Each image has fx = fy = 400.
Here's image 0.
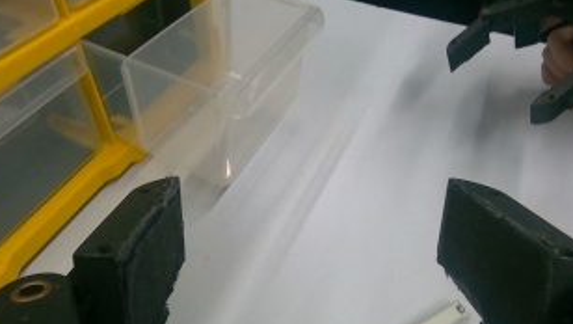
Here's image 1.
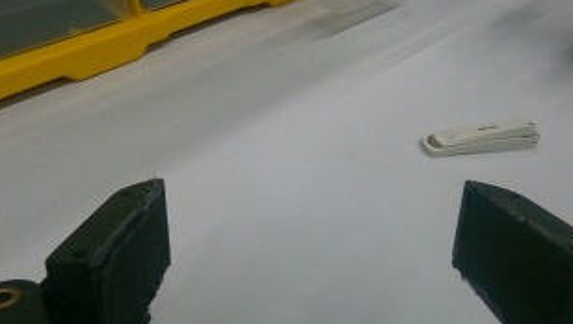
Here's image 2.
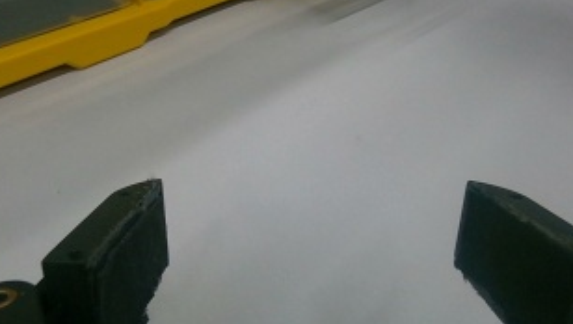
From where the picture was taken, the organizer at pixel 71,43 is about 10.4 in away.
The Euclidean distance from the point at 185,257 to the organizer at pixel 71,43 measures 7.0 in.
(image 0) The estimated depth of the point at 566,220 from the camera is 11.7 in.
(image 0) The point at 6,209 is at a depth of 9.0 in.
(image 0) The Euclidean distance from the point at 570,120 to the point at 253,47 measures 11.7 in.
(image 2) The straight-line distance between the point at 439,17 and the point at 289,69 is 6.5 in.
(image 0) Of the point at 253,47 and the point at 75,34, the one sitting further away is the point at 253,47.
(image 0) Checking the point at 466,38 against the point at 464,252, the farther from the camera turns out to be the point at 466,38.
